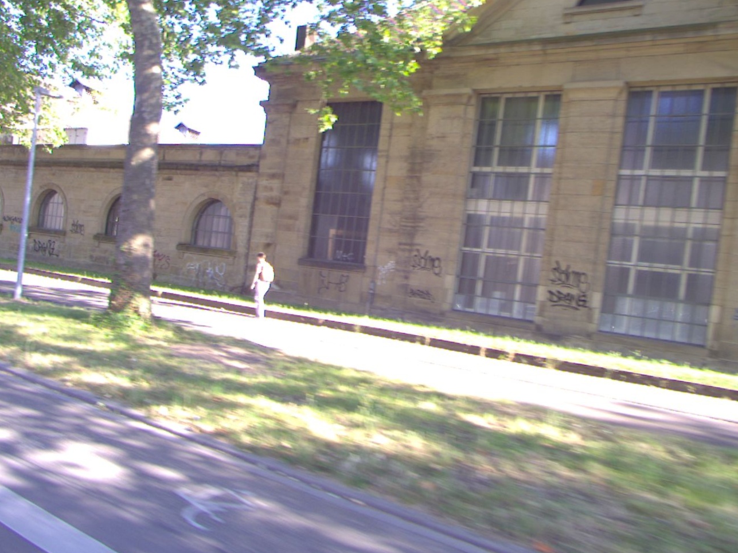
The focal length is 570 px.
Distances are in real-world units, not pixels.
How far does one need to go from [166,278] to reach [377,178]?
995cm

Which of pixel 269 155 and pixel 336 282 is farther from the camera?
pixel 269 155

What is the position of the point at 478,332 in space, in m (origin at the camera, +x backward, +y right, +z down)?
(-15.87, 3.09, 1.52)

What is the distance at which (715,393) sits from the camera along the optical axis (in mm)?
10359

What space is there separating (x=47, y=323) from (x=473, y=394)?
7.24 meters

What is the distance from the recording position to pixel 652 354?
45.1 feet

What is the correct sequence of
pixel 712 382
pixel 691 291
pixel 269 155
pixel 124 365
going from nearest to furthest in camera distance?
pixel 124 365 → pixel 712 382 → pixel 691 291 → pixel 269 155

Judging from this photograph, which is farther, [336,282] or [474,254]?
[336,282]

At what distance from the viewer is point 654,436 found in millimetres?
6875

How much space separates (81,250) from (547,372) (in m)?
21.7

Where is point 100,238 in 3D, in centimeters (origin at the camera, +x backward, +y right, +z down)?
(-2458, -1155, -155)

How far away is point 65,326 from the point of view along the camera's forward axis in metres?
9.51

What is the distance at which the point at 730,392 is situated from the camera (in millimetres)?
10260

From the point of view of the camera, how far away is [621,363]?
1165cm

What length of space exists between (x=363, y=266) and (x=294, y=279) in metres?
2.60

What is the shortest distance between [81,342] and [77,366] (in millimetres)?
1325

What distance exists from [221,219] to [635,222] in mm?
14492

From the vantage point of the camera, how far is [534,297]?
1567 centimetres

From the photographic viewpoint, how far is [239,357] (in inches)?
345

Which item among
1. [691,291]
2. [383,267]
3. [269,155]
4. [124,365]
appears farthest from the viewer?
[269,155]

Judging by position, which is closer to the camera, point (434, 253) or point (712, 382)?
point (712, 382)

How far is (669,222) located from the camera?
14.3 meters

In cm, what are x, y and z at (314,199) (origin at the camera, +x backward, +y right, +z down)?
(-1976, -188, -257)
